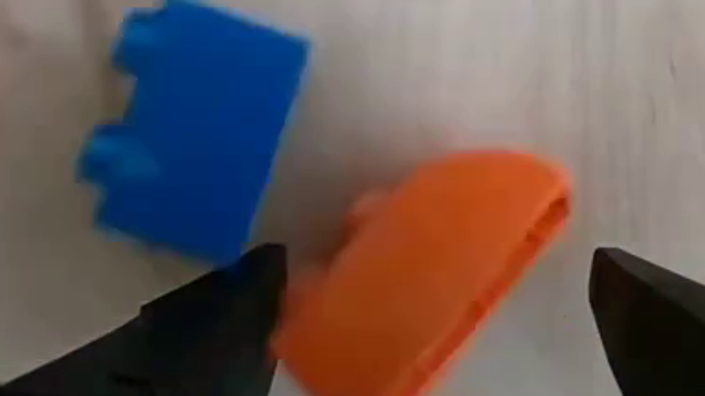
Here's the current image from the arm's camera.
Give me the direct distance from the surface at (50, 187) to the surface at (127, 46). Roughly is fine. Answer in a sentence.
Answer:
My estimate is 4 cm.
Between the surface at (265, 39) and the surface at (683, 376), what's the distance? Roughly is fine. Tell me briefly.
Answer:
Looks like 7 cm.
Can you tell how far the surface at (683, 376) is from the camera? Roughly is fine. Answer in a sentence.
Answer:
The surface at (683, 376) sits about 8 cm away.
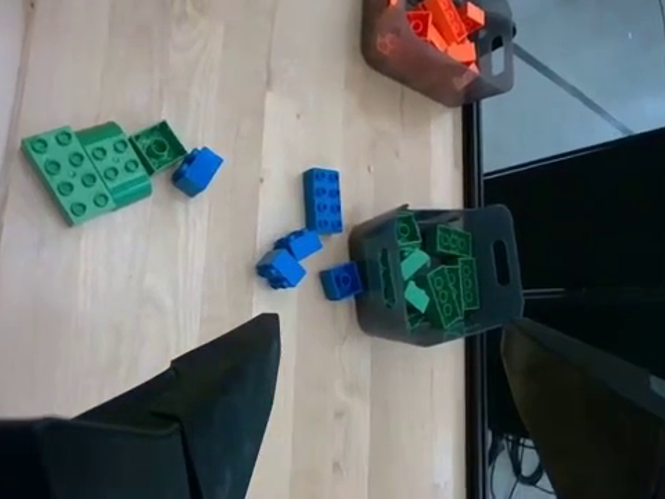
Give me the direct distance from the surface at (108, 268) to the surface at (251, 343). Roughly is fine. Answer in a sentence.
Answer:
My estimate is 31 cm.
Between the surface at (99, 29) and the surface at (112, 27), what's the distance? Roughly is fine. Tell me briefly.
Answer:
Looks like 1 cm.
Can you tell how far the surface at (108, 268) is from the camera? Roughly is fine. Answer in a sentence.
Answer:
The surface at (108, 268) sits about 35 cm away.
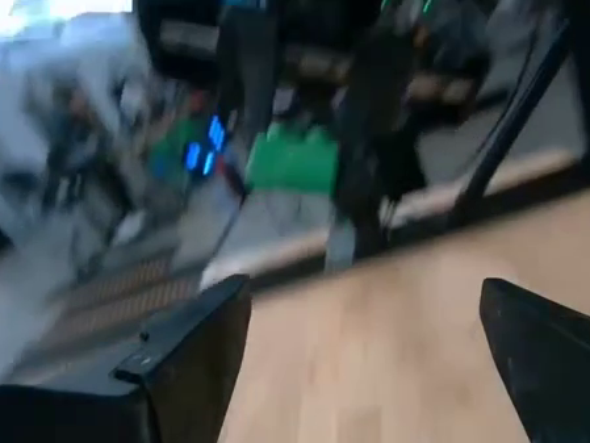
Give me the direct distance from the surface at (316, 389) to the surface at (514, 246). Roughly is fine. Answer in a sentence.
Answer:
My estimate is 33 cm.
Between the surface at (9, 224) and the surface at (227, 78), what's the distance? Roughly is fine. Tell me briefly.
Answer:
Looks like 471 cm.
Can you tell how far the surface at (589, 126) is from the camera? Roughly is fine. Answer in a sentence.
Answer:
The surface at (589, 126) sits about 56 cm away.
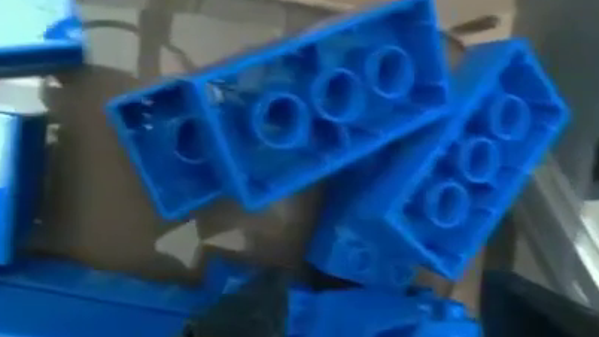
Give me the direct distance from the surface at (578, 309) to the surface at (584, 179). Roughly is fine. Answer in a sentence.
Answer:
My estimate is 10 cm.
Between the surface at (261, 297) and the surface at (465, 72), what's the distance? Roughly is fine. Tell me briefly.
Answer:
Looks like 9 cm.
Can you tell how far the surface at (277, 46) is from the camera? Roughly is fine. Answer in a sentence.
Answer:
The surface at (277, 46) sits about 11 cm away.
